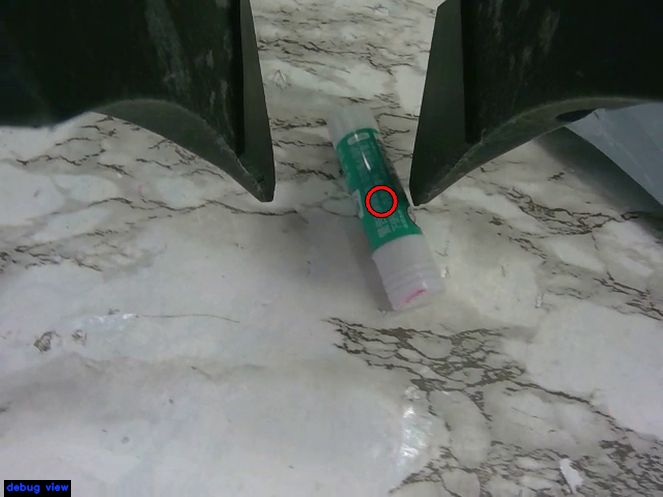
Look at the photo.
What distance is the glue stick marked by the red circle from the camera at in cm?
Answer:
14.8 centimetres.
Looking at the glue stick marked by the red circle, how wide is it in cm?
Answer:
1.8 centimetres.
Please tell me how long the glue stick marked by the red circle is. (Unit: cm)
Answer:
8.4 centimetres.
